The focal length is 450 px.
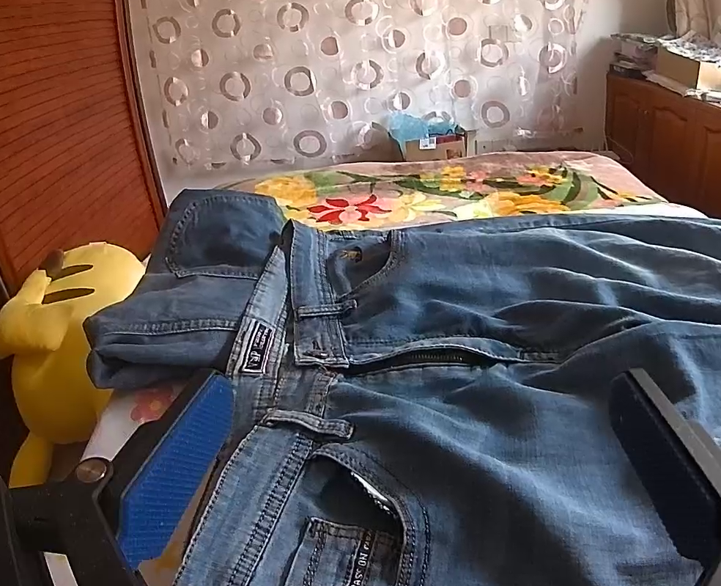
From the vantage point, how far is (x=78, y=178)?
0.85m

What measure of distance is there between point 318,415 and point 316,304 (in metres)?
0.12

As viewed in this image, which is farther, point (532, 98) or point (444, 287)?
point (532, 98)

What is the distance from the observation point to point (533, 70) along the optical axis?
1784 millimetres

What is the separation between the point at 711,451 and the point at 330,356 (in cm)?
26.3

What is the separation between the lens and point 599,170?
1.27m

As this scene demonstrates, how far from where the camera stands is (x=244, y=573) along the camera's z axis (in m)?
0.18

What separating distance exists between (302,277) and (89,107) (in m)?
0.87

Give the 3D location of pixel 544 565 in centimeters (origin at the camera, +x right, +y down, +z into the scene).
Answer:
(7.7, 12.5, 16.6)

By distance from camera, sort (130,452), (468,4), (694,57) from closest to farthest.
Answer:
(130,452), (694,57), (468,4)

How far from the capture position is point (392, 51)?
179.3 centimetres

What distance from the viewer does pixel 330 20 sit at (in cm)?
171.2

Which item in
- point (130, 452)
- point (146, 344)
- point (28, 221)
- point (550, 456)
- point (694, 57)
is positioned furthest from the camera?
point (694, 57)

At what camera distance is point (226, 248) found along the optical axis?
423 millimetres

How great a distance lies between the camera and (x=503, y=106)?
6.203 ft

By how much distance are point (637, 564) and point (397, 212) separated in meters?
1.06

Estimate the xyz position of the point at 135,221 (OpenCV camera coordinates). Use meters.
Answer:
(-0.612, -0.177, 1.113)

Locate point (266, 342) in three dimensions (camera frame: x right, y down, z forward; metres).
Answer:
(-0.069, 0.036, 0.328)

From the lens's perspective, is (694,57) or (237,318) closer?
(237,318)

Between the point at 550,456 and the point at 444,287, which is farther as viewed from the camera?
the point at 444,287

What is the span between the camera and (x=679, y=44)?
1348mm

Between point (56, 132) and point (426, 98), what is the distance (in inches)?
62.63

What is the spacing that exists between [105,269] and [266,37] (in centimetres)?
152.6
